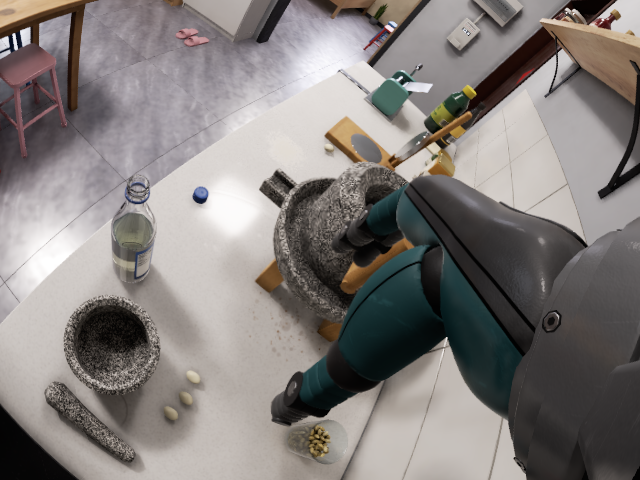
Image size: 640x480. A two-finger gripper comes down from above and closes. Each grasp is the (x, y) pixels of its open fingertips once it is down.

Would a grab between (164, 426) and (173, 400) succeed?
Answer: Yes

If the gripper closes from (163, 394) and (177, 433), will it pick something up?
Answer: No

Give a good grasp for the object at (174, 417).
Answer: [[163, 422], [177, 404]]

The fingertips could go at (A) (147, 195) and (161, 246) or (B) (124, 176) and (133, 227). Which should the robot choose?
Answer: B

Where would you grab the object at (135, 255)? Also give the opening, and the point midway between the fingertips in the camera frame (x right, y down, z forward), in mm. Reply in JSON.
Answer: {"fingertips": [[107, 194], [161, 217]], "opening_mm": 74, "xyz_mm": [-216, -40, 343]}

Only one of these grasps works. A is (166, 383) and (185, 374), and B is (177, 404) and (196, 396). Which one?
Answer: B

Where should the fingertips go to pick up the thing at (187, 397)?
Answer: [[176, 406], [194, 390]]

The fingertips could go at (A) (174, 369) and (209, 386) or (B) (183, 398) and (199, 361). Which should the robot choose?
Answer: A

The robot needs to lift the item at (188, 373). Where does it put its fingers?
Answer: [[185, 365], [200, 388]]

